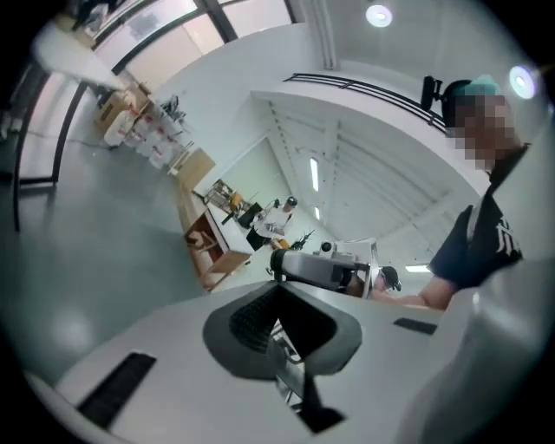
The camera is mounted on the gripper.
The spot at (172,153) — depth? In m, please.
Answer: 1.807m
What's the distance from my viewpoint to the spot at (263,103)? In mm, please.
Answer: 2528mm
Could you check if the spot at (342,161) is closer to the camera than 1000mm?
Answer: no
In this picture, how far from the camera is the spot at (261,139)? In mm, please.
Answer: 3247mm
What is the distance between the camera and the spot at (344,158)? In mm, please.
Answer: 2178mm
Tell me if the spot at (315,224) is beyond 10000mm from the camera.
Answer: no
